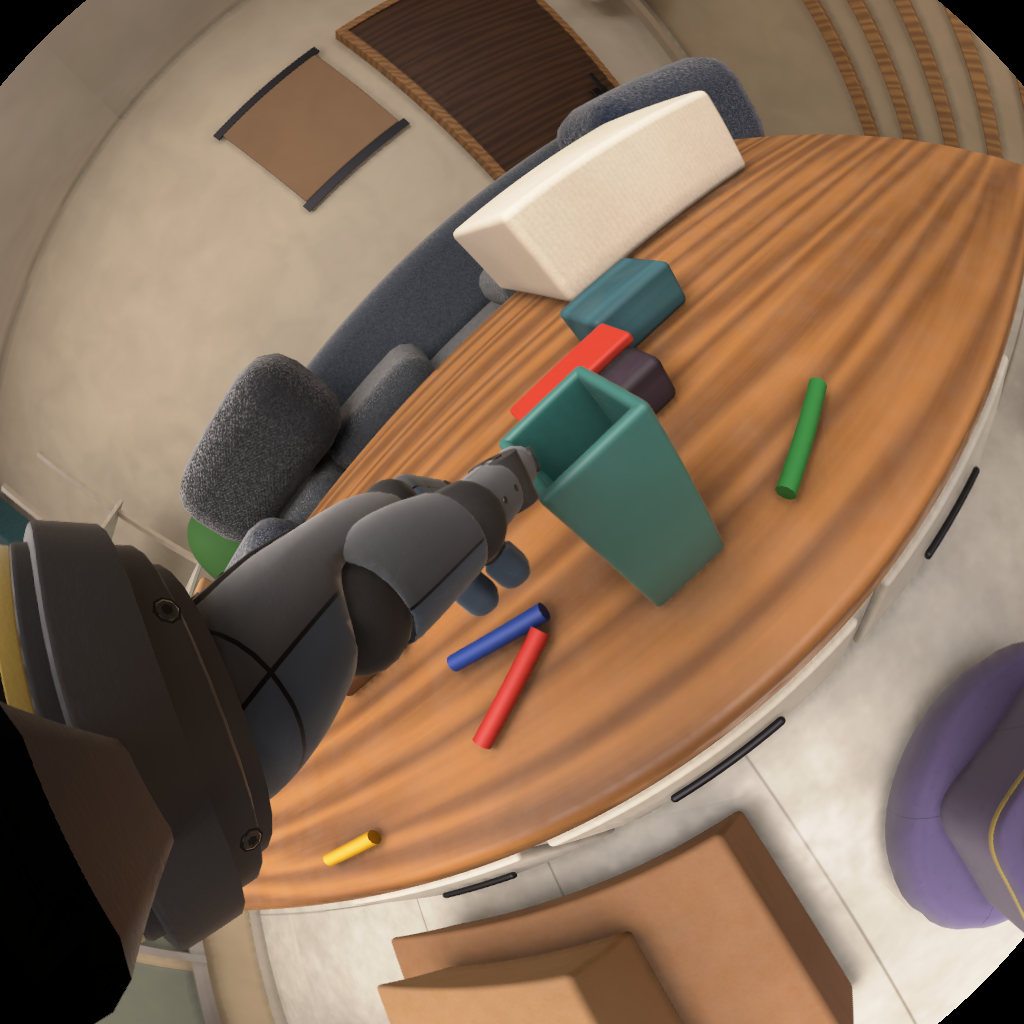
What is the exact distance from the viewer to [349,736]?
38.2 centimetres

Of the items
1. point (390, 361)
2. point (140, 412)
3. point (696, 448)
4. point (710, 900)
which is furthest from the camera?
point (140, 412)

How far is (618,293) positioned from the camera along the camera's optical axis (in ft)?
1.22

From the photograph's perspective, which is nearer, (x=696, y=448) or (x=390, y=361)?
(x=696, y=448)

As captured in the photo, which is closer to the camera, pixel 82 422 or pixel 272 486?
pixel 272 486

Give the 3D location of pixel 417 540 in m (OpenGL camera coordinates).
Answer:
(-0.019, -0.006, -0.079)

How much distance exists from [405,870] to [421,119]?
266.1cm

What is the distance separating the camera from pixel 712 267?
0.39 m

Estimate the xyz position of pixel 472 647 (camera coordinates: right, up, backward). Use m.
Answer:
(-0.033, -0.112, -0.318)

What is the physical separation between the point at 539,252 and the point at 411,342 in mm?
1274

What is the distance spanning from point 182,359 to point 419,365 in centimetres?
161.9

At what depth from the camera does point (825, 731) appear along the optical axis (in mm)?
590

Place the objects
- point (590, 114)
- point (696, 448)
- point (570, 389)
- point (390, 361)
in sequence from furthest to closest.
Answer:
1. point (390, 361)
2. point (590, 114)
3. point (696, 448)
4. point (570, 389)

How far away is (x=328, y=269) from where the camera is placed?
1.70 m

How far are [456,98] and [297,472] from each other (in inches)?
80.98

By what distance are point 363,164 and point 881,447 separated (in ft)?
7.79

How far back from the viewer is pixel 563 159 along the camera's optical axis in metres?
0.49

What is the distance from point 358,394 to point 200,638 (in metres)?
1.57

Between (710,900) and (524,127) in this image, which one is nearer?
(710,900)

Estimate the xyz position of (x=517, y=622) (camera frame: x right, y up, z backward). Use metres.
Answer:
(0.004, -0.085, -0.302)

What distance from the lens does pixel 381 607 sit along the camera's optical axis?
0.223ft

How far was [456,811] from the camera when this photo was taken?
25.5 centimetres

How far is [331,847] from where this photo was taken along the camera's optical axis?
1.000ft
